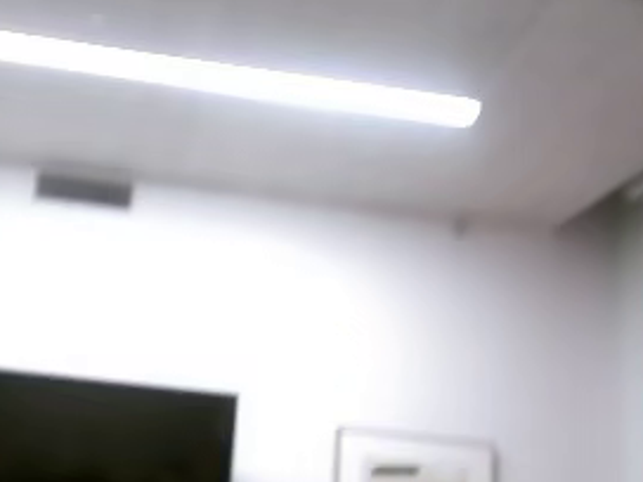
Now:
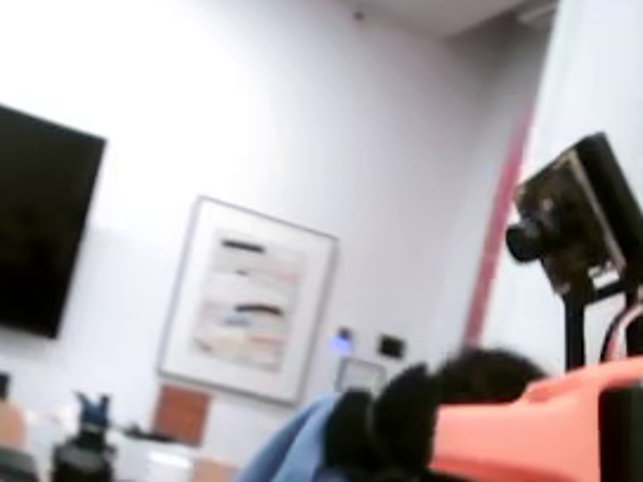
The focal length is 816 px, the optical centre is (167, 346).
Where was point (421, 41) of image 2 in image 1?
[529, 236]
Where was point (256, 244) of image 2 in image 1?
[409, 465]
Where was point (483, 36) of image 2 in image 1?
[593, 218]
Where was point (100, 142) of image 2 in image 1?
[232, 398]
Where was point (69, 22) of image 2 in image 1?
[184, 295]
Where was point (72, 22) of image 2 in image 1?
[186, 295]
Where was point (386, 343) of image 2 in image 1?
out of view
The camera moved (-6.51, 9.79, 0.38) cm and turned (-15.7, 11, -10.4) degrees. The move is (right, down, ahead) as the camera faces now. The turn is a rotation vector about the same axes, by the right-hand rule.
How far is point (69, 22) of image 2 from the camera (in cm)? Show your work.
Match in image 1: (184, 295)
Lens distortion: small
With the camera's turn undone = (184, 295) rotated by (15.7, -11, 10.4) degrees = (53, 48)
Disparity in y = 48 − 22 = 26 px
Pixels from centre = 48 − 346 = -298 px
Depth = (focal length × move down − pixels from centre × move ahead) ÷ disparity = (816 × 9.79 − (-298) × 0.38) ÷ 26 = (7988.64 − (-113.24)) ÷ 26 = 8101.88 ÷ 26 = 311.6 cm
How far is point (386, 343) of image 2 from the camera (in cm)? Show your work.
Match in image 1: out of view, so can't triangulate
Estimated depth ≈ 349.9 cm
